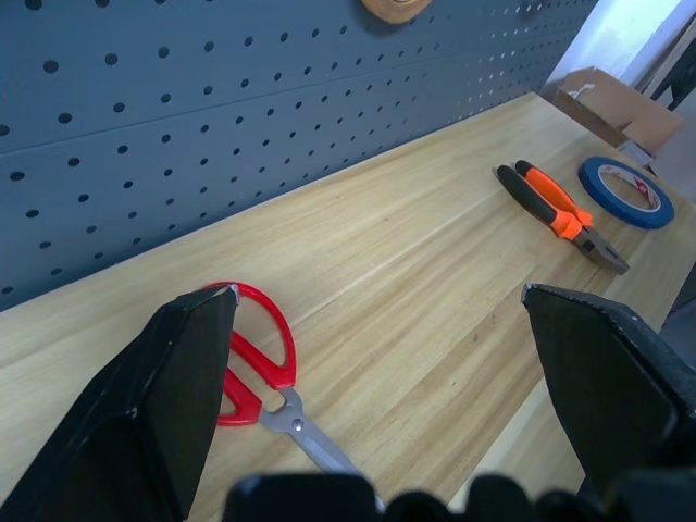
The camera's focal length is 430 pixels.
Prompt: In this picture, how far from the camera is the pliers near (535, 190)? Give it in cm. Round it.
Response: About 43 centimeters.

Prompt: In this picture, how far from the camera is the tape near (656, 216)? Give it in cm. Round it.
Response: About 48 centimeters.

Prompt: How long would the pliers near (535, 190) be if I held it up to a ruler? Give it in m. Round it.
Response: About 0.15 meters.

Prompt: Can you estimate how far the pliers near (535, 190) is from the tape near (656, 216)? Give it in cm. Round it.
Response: About 17 centimeters.

